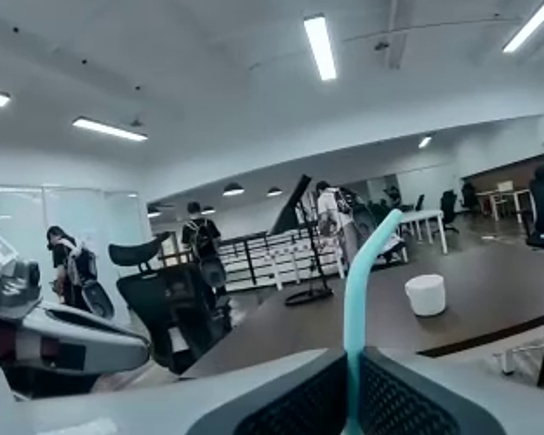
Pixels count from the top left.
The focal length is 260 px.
Q1. Which is more close to camera, the point at column 232, row 334 or the point at column 536, row 110? Answer in JSON.
A1. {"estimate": "point at column 232, row 334"}

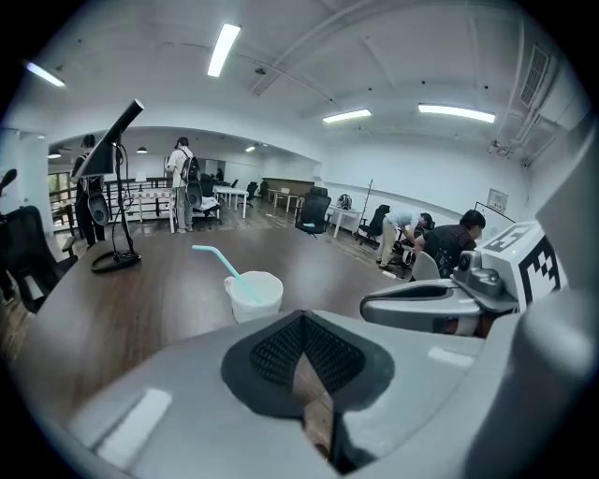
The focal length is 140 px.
Q2. Which is more close to camera, the cup seen at column 257, row 297 or the point at column 327, row 171? Answer in JSON.
A2. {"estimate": "cup seen at column 257, row 297"}

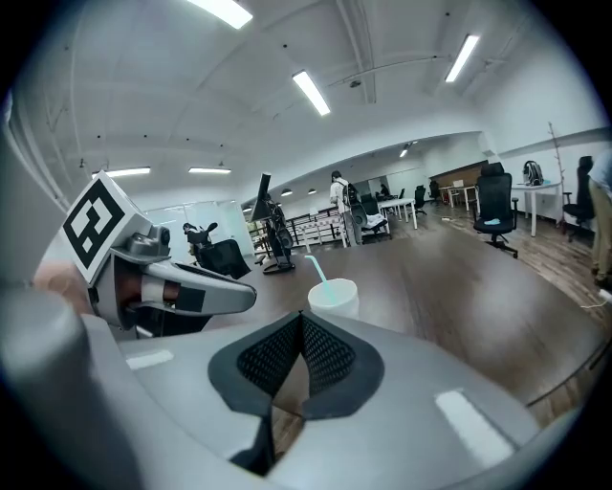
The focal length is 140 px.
Q3. Which is more close to camera, the point at column 229, row 144 or the cup seen at column 335, row 299? Answer in JSON.
A3. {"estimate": "cup seen at column 335, row 299"}

